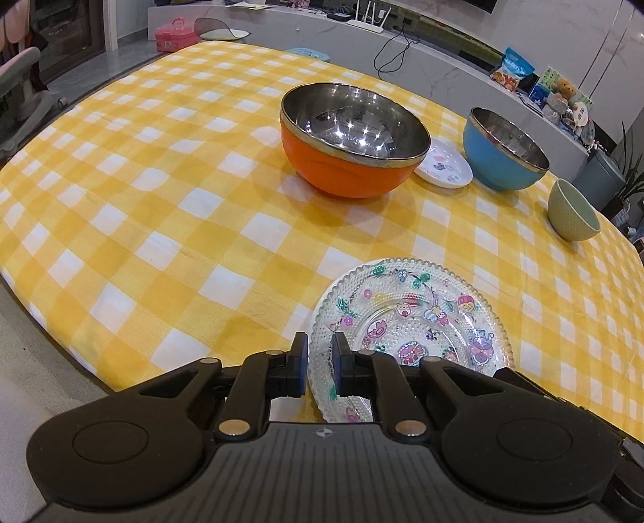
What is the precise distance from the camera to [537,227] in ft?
1.053

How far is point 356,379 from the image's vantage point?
97mm

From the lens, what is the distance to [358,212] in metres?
0.256

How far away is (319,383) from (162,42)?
2114mm

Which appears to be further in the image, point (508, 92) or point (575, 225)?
point (508, 92)

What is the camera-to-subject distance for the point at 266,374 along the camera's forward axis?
0.086 meters

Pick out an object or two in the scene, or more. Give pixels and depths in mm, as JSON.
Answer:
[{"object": "blue steel bowl", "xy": [503, 149], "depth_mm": 269}, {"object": "small white plate", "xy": [443, 169], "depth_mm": 322}, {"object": "orange steel bowl", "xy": [354, 141], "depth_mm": 250}, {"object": "yellow checked cloth", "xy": [141, 201], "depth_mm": 219}, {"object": "green bowl", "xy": [572, 215], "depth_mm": 281}, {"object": "low grey counter", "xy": [443, 60], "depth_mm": 1157}]

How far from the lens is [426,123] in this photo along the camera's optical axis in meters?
0.396

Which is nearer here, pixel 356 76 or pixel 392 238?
pixel 392 238

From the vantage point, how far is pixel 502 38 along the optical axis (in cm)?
105.7

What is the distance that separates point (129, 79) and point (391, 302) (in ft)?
1.700

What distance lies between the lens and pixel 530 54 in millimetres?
1039

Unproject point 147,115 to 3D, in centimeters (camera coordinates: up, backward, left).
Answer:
(18.5, -29.2, 21.5)

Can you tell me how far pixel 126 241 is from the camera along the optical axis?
0.196m

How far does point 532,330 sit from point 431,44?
1.738 meters

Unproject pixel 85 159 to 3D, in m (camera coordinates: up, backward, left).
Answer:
(0.115, -0.237, 0.257)

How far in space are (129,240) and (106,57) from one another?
229.6 centimetres

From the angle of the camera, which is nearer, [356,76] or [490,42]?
[356,76]
